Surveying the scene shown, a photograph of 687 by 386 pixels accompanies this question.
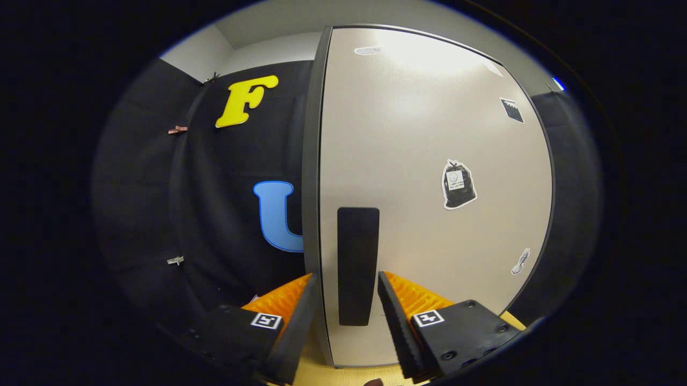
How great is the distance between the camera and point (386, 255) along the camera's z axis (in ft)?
0.506

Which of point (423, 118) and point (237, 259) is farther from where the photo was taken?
point (237, 259)

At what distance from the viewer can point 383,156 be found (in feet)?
0.494

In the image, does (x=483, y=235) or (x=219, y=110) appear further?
(x=219, y=110)

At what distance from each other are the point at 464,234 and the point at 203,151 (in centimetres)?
94.0

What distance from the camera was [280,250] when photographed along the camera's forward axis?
61.9 cm

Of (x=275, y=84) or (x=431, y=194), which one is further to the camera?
(x=275, y=84)

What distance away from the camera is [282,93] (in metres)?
0.598

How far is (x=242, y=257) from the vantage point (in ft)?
1.973

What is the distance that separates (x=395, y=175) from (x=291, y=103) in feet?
2.266

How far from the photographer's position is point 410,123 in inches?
5.81

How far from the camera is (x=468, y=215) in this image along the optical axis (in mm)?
150

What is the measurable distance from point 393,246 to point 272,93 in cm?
83.3

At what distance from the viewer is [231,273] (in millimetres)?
591

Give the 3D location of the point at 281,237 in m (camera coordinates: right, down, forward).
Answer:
(-0.247, 0.161, 0.608)

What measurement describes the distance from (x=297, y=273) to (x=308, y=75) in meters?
0.996

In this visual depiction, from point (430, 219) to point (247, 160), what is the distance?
691 mm

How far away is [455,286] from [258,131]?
800 millimetres

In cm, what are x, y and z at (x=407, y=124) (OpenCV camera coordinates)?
(5.7, -8.4, 14.8)

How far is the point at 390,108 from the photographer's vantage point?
0.483ft

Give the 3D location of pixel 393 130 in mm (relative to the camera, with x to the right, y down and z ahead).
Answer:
(43, -74, 149)
